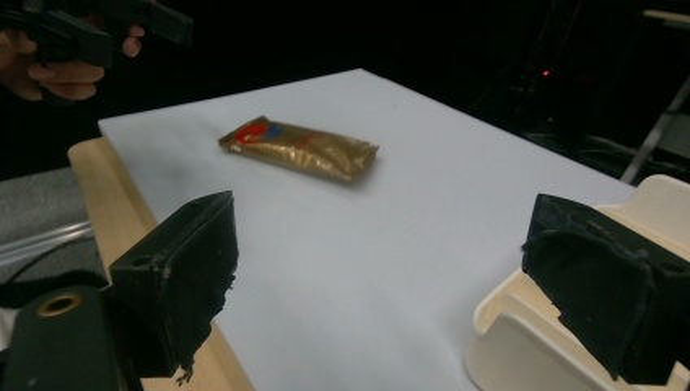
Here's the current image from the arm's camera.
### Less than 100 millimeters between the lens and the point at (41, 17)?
Nope.

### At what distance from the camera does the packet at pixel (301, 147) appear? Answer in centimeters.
Around 42.8 centimeters.

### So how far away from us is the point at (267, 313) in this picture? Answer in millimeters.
Around 274 millimeters.

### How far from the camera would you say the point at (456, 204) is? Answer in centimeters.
Around 40.1 centimeters.

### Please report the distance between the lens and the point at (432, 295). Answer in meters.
Around 0.296 meters.

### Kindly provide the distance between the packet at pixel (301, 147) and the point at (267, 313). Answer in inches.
Around 8.5 inches.

